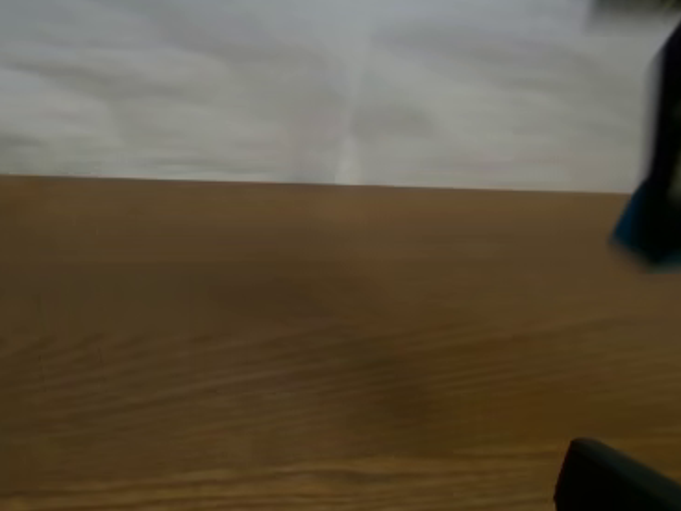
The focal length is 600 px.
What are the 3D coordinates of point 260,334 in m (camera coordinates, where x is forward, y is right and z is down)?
(0.421, -0.058, 0.055)

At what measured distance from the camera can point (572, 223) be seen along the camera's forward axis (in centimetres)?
71.6

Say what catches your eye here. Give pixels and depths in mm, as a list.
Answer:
- pale wall (147, 30): 541 mm

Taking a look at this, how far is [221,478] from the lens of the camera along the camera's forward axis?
30.7cm

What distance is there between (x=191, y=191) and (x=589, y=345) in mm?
389

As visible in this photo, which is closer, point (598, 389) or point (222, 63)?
point (598, 389)

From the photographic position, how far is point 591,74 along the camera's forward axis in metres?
0.72

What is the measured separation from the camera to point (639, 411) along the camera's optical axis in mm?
432

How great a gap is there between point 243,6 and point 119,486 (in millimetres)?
445

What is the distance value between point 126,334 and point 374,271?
227 millimetres

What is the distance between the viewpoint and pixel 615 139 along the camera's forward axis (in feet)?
2.58

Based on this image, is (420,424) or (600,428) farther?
(600,428)

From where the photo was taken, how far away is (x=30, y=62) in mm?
520

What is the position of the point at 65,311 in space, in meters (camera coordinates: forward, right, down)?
(0.397, -0.191, 0.039)

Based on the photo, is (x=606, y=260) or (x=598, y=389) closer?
(x=598, y=389)

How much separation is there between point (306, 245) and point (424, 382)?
18.9 centimetres

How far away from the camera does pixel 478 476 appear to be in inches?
13.69

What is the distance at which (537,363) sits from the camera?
457 millimetres
